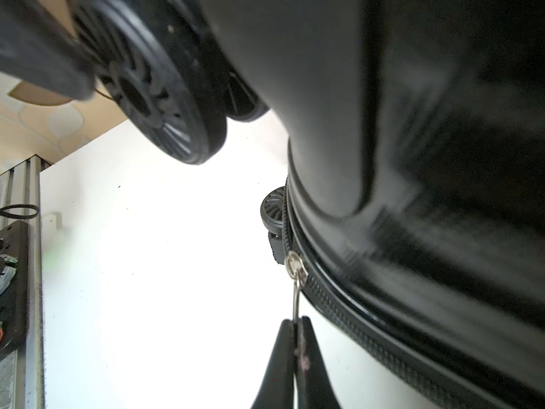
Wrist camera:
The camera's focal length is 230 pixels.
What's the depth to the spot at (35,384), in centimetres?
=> Estimated at 21.5 cm.
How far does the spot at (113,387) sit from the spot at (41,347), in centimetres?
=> That's roughly 10.1 cm.
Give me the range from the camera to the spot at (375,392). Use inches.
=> Its depth is about 5.7 in.
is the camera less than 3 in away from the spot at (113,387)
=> Nope.
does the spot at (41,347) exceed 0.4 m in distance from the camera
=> Nope.
